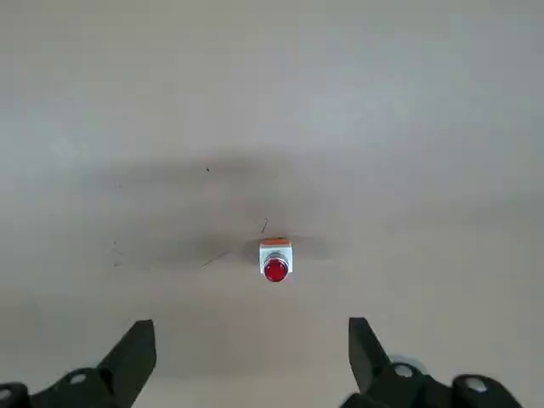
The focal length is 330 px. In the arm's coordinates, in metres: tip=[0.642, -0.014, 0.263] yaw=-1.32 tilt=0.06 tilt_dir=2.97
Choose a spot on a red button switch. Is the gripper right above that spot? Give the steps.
Red button switch: at (276, 269)
Going straight down, the gripper lands at: (272, 213)
Error right in the image ≈ 0.006 m
Error up in the image ≈ -0.044 m
Image right, in the arm's axes = (cos(yaw), sin(yaw)) = (cos(-1.32), sin(-1.32)) = (0.248, -0.969)
Image up, in the arm's axes = (-sin(yaw), cos(yaw)) = (0.969, 0.248)
Move = error right · image right + error up · image up = 0.006 · (0.248, -0.969) + (-0.044) · (0.969, 0.248) = (-0.041, -0.017) m
Target = tip + move = (0.642, -0.014) + (-0.041, -0.017) = (0.601, -0.031) m
Length of the move = √((-0.041)² + (-0.017)²) = 0.044 m
Lined up (within 0.02 m)? 0.044 ≥ 0.02, so no
